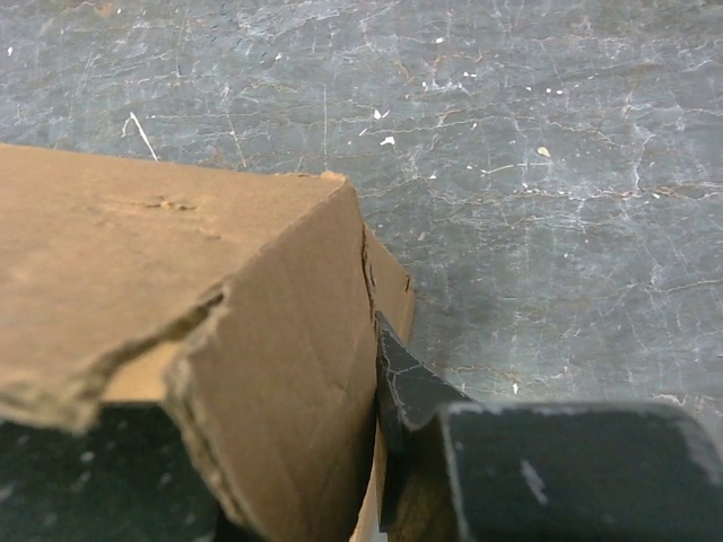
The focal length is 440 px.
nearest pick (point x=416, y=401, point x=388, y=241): Point x=416, y=401
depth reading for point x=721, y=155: 27.3cm
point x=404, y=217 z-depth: 32.0cm
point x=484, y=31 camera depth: 33.1cm
